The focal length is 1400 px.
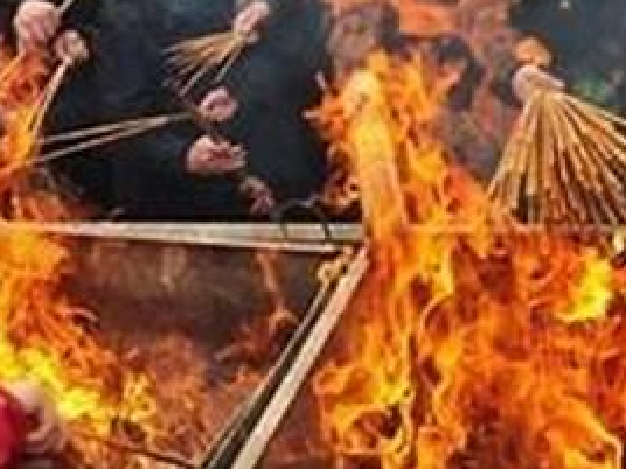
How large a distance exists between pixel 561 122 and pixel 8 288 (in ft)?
5.51

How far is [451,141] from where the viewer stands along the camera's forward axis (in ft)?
15.0

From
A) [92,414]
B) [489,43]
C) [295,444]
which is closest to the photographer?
[295,444]

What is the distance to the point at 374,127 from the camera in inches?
157

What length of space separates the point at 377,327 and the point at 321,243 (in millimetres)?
441

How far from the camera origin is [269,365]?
412cm

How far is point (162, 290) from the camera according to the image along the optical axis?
421 centimetres

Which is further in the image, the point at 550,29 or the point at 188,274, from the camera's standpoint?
the point at 550,29

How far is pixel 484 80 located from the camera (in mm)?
4669

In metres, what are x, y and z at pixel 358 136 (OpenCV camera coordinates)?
(0.13, -0.28, 3.97)

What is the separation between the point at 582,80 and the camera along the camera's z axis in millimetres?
4970

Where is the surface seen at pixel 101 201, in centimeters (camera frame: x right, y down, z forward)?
(-77, -12, 510)

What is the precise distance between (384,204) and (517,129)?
0.52 metres

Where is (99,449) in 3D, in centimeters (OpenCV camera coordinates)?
(-53, 53, 352)

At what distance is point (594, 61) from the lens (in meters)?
5.02

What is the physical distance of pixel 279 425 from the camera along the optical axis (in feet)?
10.4

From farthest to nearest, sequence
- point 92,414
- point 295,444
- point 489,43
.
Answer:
point 489,43, point 92,414, point 295,444

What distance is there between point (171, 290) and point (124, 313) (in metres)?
0.18

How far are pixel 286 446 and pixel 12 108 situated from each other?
209 centimetres

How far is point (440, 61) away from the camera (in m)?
4.66

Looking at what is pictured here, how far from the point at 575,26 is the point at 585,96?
29cm

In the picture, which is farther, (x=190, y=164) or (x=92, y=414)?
(x=190, y=164)

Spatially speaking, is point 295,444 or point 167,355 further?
point 167,355
